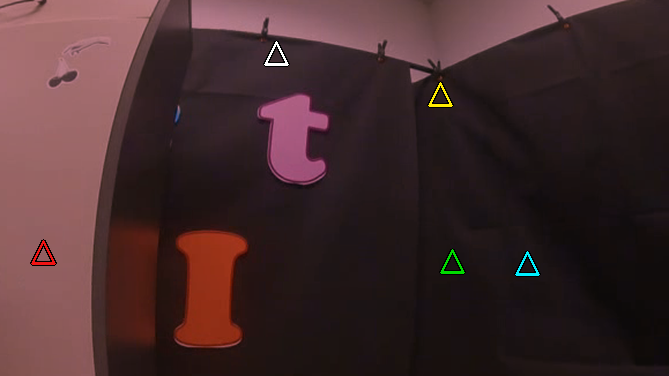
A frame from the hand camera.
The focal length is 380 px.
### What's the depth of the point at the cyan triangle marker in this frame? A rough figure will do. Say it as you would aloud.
Eight hundred forty-two millimetres.

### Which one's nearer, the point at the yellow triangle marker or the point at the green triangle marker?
The point at the green triangle marker.

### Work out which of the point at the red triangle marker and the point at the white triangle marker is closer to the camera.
The point at the red triangle marker.

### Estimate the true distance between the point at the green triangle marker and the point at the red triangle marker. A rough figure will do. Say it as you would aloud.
Nine hundred ninety-nine millimetres.

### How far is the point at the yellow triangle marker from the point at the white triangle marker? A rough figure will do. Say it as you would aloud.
Five hundred eighty-two millimetres.

